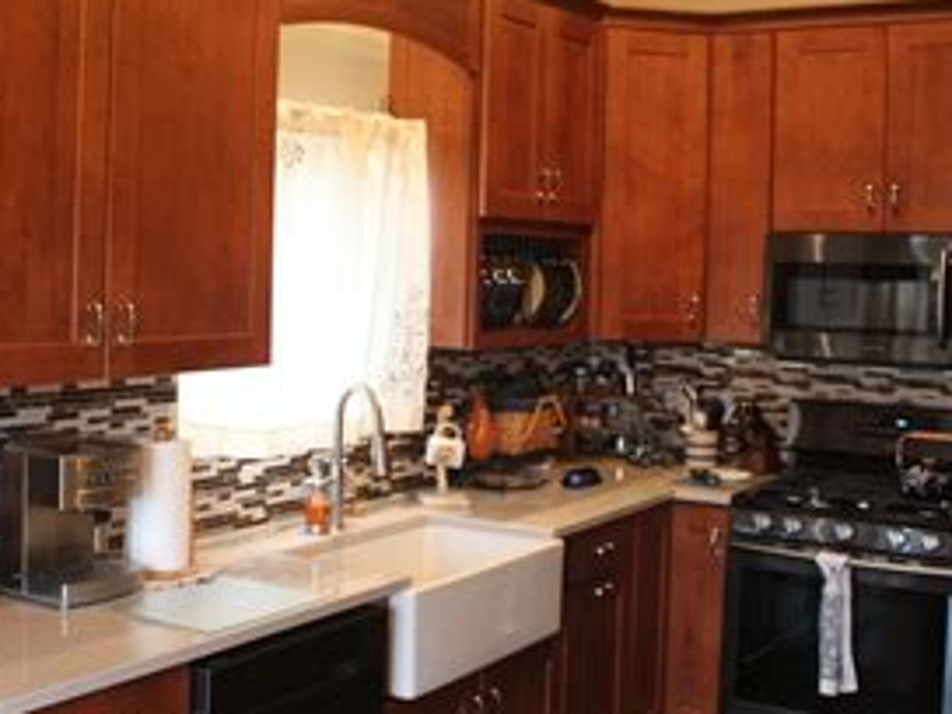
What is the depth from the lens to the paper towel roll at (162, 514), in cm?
295.1
